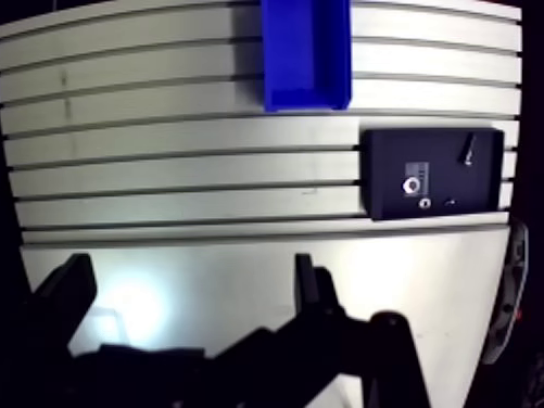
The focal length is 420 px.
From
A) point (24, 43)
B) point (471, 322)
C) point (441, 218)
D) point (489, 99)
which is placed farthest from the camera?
point (471, 322)

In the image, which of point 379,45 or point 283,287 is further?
point 283,287

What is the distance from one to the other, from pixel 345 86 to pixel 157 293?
1.324 feet

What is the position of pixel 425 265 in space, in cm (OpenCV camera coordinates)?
(24.0, 9.5, 61.6)

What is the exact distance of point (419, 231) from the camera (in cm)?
60.2

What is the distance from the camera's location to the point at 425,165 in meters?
0.569

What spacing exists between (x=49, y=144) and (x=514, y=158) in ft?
2.334

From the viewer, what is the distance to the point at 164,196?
576mm

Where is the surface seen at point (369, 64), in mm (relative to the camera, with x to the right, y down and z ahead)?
(132, -188, 528)

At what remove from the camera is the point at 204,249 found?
1.938ft

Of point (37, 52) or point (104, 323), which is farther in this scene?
point (104, 323)

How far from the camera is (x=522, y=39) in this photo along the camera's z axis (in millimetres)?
1423

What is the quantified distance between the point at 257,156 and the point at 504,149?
362mm

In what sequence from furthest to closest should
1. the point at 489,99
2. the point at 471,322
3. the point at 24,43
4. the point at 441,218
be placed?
the point at 471,322, the point at 441,218, the point at 489,99, the point at 24,43

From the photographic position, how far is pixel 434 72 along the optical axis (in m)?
0.533

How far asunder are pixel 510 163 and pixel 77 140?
0.657 m

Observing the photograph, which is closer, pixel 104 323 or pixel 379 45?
pixel 379 45

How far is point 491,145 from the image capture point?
56.3 cm

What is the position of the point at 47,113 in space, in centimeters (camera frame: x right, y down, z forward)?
(-32.3, -13.3, 52.8)

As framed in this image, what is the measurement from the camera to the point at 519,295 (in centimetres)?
62.3

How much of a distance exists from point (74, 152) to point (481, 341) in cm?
75.9

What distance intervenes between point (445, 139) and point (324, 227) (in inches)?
8.69

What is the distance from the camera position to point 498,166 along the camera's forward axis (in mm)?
557
